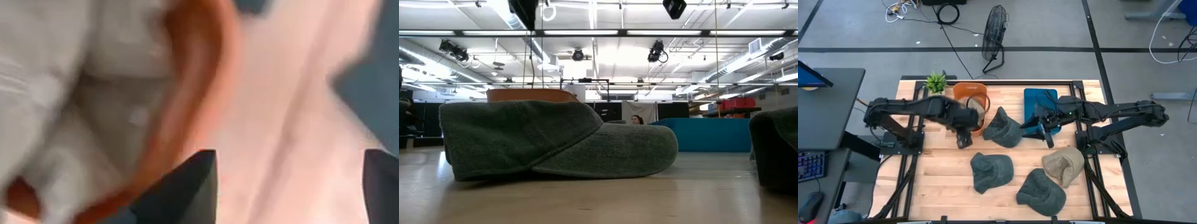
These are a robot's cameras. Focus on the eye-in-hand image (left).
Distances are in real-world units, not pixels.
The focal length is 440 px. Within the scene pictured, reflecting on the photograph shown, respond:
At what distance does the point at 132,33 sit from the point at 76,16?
3.4 cm

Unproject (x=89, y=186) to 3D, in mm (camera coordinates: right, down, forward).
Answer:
(-62, 42, 264)

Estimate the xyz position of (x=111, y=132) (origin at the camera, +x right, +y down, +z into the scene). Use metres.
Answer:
(-0.059, 0.013, 0.310)

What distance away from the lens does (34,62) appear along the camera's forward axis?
0.782 feet

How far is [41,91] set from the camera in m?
0.242

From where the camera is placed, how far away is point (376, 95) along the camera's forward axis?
0.955 feet

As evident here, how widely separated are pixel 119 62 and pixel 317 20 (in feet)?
0.493

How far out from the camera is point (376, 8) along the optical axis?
315 millimetres

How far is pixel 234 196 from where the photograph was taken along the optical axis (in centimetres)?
34.4

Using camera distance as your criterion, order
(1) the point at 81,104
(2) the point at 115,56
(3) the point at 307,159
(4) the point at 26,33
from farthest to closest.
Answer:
1. (3) the point at 307,159
2. (1) the point at 81,104
3. (2) the point at 115,56
4. (4) the point at 26,33

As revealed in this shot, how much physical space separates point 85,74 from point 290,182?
169mm

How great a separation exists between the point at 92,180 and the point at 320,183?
17.0 cm

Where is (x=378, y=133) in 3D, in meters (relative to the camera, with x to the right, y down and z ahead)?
(0.122, 0.015, 0.289)

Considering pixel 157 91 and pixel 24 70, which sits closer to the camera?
pixel 24 70

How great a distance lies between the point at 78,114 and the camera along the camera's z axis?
0.289 m

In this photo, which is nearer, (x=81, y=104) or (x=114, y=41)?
(x=114, y=41)

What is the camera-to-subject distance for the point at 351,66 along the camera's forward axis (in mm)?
318

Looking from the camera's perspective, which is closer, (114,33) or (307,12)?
(114,33)

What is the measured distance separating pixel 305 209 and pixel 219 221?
6.8 centimetres

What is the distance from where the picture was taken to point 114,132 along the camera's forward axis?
31.1cm

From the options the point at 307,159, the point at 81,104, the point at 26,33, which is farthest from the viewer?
the point at 307,159

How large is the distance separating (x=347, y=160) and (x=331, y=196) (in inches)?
1.20

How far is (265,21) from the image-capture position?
0.328 m
